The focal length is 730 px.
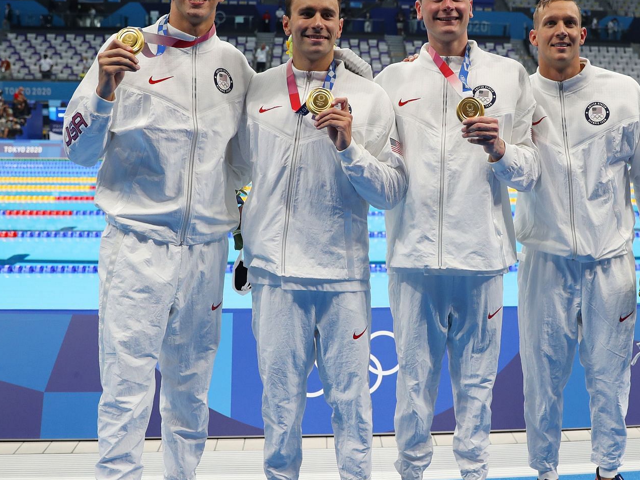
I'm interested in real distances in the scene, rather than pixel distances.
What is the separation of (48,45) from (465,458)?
73.4 ft

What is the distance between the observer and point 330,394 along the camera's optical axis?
2.66 metres

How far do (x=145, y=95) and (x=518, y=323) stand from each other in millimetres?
1950

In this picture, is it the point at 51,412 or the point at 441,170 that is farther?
the point at 51,412

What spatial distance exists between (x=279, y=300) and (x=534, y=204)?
1.11 m

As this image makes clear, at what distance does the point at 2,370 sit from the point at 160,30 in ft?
6.32

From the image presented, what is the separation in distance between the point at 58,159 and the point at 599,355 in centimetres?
1247

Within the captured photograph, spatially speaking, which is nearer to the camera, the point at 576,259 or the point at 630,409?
the point at 576,259

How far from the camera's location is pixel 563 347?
2849mm

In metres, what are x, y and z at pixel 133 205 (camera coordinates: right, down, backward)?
(-0.62, -0.11, -2.53)

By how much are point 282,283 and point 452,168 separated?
74cm

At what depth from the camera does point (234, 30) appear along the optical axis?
72.2 ft

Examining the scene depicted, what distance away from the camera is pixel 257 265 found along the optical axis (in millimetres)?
2624

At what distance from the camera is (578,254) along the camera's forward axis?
2.75 m

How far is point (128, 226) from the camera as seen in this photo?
2.49 m

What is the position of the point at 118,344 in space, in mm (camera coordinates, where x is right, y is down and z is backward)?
(-659, 344, -2454)

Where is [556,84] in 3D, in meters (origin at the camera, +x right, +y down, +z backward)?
(0.93, -0.61, -2.87)

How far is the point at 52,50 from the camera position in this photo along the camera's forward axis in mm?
22218

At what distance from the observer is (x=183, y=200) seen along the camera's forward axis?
8.26ft

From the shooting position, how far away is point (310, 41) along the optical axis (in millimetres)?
2562
